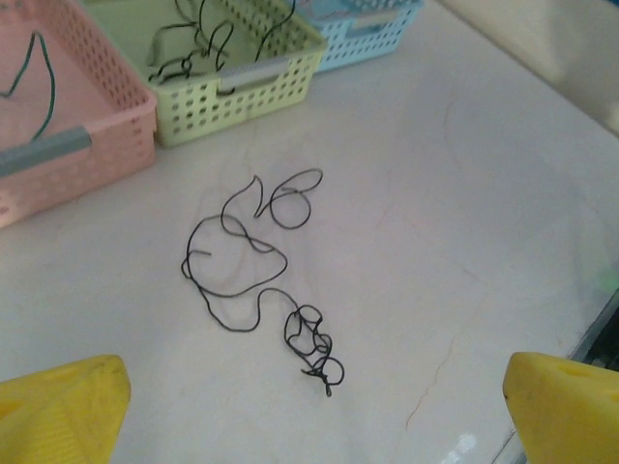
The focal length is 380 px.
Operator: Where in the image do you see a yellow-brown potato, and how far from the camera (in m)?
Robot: not found
